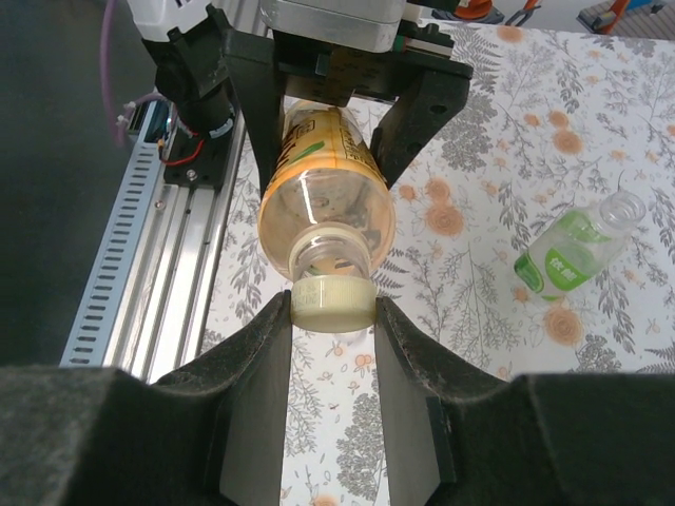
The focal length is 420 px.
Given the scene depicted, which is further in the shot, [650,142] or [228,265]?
[650,142]

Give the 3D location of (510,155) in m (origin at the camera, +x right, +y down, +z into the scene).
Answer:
(0.225, -0.126, 0.543)

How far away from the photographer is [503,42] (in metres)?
0.639

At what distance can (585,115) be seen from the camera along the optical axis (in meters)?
0.581

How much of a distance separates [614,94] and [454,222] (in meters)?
0.348

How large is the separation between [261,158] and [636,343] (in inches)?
17.60

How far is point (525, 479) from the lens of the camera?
3.9 centimetres

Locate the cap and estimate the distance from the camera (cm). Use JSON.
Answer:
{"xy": [332, 300], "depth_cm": 13.6}

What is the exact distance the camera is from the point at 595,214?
1.110 ft

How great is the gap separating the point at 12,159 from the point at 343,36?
55.3cm

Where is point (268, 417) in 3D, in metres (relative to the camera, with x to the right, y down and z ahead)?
(-0.016, 0.038, 0.094)

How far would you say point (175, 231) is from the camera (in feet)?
1.549

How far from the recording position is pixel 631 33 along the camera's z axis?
0.723m

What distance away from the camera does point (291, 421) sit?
0.392 metres

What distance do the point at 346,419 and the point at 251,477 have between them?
13.35 inches

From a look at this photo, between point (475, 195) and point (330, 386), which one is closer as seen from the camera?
point (330, 386)

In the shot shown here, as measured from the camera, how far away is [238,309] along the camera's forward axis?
436mm

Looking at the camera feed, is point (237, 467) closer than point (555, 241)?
Yes
